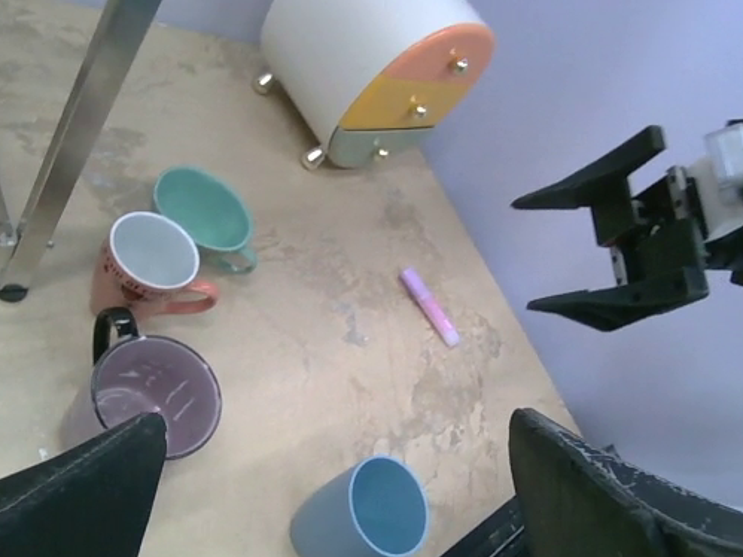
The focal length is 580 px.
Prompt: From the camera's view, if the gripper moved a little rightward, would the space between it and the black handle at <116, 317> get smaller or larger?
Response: larger

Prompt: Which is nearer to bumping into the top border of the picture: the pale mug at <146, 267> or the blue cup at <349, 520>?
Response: the pale mug

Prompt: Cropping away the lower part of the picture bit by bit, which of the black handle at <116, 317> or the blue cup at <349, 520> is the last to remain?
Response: the black handle

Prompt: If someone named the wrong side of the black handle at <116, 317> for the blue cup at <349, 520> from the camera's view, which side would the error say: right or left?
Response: left

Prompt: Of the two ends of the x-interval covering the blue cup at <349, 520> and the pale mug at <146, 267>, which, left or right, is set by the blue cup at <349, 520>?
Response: right

